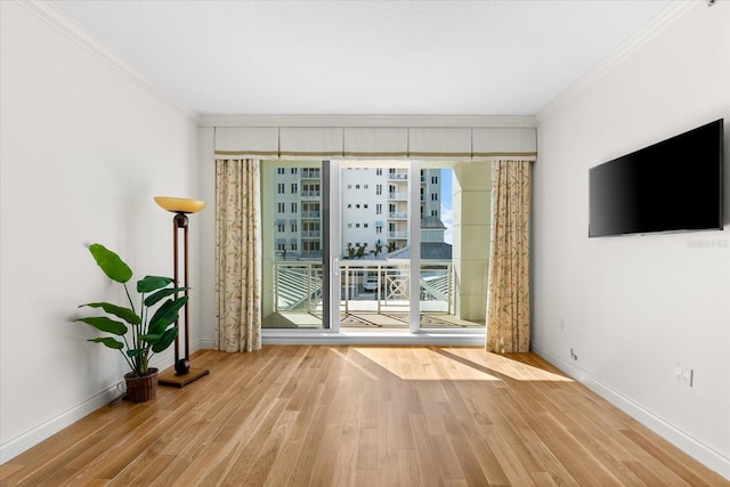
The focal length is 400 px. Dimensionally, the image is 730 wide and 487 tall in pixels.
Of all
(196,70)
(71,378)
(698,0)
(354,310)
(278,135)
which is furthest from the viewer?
(354,310)

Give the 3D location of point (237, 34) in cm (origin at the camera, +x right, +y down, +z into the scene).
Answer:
(-87, -143, 274)

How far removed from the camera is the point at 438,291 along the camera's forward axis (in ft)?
16.0

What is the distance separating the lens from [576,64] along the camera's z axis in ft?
10.4

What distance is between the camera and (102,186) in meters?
2.97

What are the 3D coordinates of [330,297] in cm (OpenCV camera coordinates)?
(-42, 65, 486)

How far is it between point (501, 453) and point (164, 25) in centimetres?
340

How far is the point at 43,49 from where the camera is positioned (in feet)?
8.09

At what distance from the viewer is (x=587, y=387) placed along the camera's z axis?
3.37m

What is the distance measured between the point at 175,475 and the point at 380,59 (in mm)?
3022

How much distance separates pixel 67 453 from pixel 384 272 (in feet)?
12.7

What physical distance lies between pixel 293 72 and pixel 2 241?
2.29 m

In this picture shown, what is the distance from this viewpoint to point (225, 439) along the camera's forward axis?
8.07 ft

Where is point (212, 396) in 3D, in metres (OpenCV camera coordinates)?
(-1.21, 1.21, 3.17)

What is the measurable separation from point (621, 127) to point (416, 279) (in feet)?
8.42

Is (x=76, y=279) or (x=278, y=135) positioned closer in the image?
(x=76, y=279)

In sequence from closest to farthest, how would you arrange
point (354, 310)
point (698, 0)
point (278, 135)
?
point (698, 0) < point (278, 135) < point (354, 310)

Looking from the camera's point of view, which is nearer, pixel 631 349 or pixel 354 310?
pixel 631 349

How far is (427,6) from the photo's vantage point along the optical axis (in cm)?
241

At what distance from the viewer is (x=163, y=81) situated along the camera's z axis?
3.55 m

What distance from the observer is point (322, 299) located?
16.0ft

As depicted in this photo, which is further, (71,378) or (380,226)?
(380,226)

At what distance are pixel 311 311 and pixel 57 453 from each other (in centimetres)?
287
